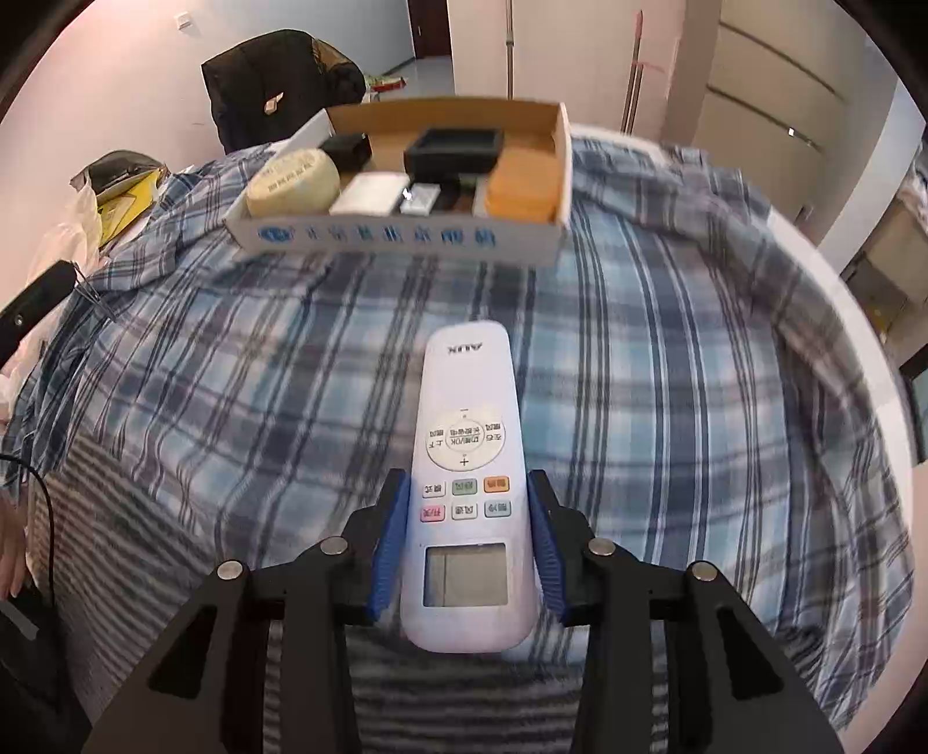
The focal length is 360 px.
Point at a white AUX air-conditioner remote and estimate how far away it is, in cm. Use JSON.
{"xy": [468, 595], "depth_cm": 9.2}
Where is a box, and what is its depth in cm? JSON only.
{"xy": [394, 124], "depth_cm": 27.7}
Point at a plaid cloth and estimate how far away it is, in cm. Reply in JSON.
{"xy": [694, 401], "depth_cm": 16.1}
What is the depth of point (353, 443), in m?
0.163
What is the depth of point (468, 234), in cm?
18.5
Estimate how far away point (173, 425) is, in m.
0.171
